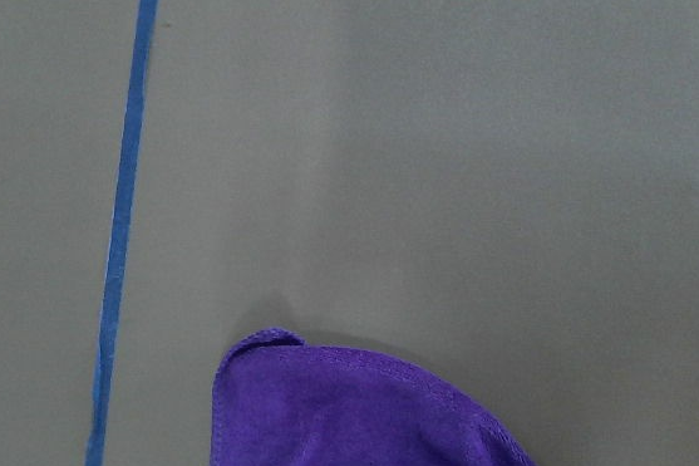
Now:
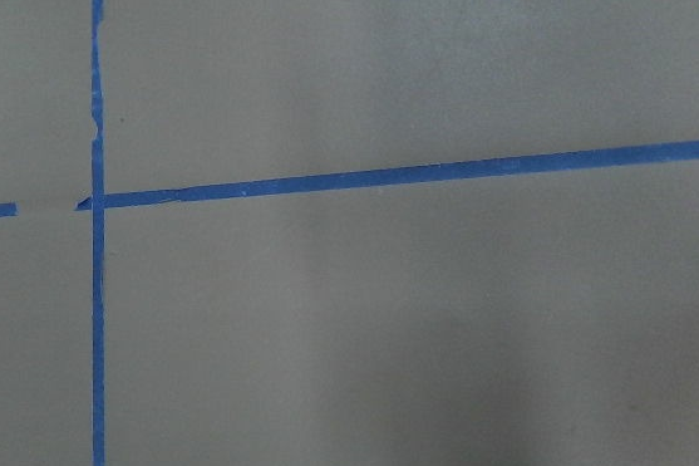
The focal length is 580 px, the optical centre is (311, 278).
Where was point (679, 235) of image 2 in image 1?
out of view
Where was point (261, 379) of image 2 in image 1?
[372, 235]
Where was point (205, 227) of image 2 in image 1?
[319, 2]
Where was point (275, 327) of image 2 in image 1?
[405, 162]
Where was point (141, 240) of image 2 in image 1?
[216, 11]
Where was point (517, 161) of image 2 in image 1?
out of view
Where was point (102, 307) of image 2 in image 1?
[143, 103]
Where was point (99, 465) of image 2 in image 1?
[112, 326]
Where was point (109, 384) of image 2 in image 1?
[140, 216]
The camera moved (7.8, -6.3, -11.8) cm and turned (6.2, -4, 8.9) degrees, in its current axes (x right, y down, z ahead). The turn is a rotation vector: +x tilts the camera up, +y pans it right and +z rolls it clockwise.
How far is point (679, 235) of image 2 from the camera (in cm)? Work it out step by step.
In image 1: out of view, so can't triangulate
Depth by eye ~ 31.5 cm
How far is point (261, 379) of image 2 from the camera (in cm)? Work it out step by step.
In image 1: (372, 235)
Lens distortion: small
With the camera's turn undone = (372, 235) rotated by (-6.2, 4, -8.9) degrees = (410, 285)
Parallax in x = 410 - 261 = 149 px
Pixels from centre = 410 - 311 = 99 px
Depth = (focal length * move right - pixels from centre * move ahead) / parallax = (580 * 7.8 - 99 * (-11.8)) / 149 = (4524 - (-1168.2)) / 149 = 5692.2 / 149 = 38.2 cm
